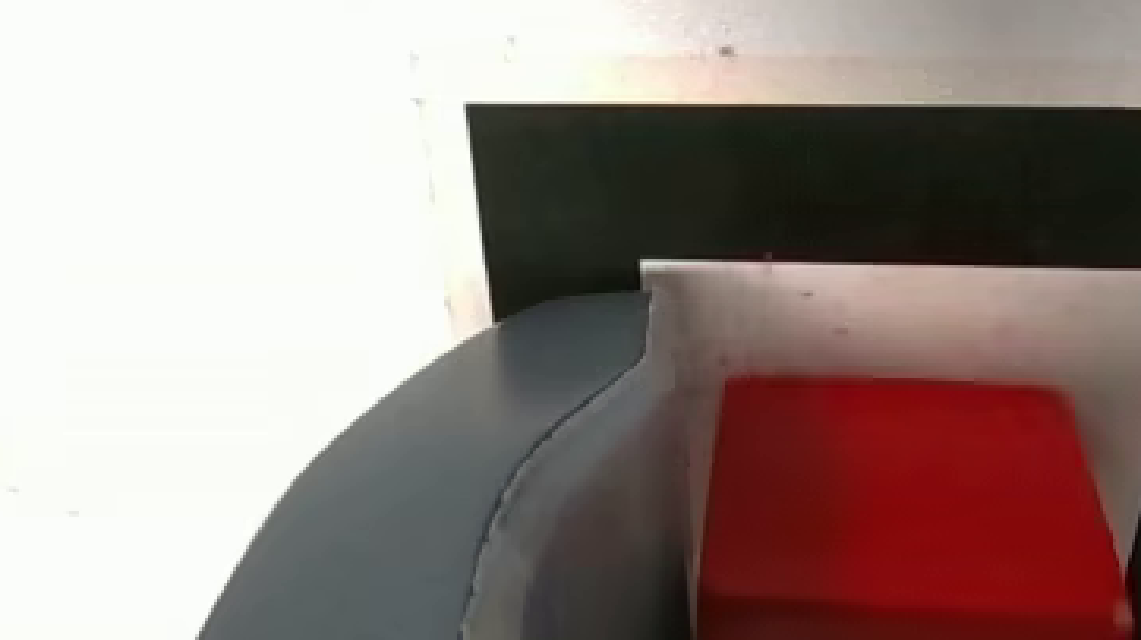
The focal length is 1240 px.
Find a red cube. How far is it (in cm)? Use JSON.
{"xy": [912, 591], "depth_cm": 11.4}
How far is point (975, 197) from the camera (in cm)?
13.2
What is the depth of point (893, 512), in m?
0.12
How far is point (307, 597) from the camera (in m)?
0.09
